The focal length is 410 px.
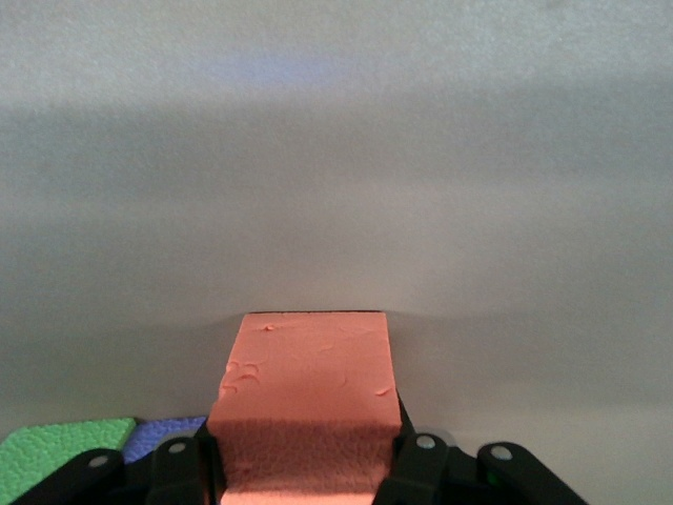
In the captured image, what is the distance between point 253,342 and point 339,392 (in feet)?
0.130

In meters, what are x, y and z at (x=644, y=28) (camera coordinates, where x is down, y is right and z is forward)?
(-0.074, 0.100, 0.133)

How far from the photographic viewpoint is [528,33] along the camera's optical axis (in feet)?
0.437

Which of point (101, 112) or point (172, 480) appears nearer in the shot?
point (172, 480)

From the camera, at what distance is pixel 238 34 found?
0.134m

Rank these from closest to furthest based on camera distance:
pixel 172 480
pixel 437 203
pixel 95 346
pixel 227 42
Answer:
pixel 172 480 < pixel 227 42 < pixel 437 203 < pixel 95 346

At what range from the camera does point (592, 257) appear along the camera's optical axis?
0.538ft

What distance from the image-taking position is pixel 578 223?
0.520 ft

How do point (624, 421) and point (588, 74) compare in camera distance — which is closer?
point (588, 74)

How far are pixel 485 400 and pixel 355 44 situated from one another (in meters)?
0.164

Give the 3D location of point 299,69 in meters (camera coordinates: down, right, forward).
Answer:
(-0.062, -0.013, 0.138)

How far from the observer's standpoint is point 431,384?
18.9 centimetres

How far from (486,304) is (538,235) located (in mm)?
35

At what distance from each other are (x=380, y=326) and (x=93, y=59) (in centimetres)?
13.9

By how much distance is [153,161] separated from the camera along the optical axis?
14.9 centimetres

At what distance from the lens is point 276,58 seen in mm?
136

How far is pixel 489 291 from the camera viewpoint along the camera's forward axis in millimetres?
170
